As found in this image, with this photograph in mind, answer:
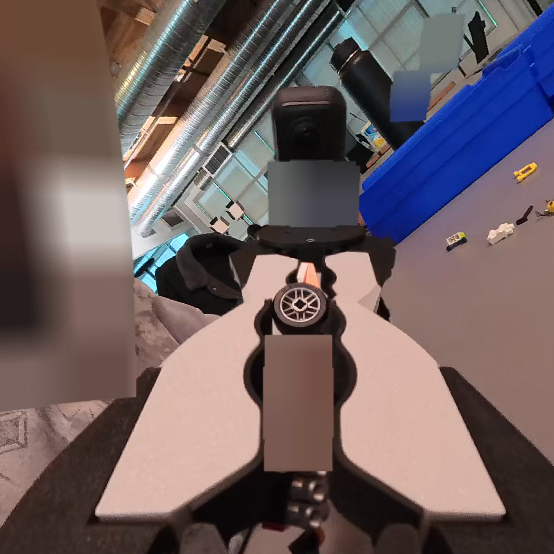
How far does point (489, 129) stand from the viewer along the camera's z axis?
55.0 centimetres

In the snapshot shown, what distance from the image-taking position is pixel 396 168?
0.590 metres

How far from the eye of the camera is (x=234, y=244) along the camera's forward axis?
137.2 centimetres

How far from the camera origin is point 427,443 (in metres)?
0.069

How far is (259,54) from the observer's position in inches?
212.99

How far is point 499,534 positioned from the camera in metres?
0.053

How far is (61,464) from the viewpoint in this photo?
2.73 inches

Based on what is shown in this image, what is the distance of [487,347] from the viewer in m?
0.243

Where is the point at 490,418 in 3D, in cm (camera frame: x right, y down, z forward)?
(4.5, 3.0, 7.4)

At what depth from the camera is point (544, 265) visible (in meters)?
0.269
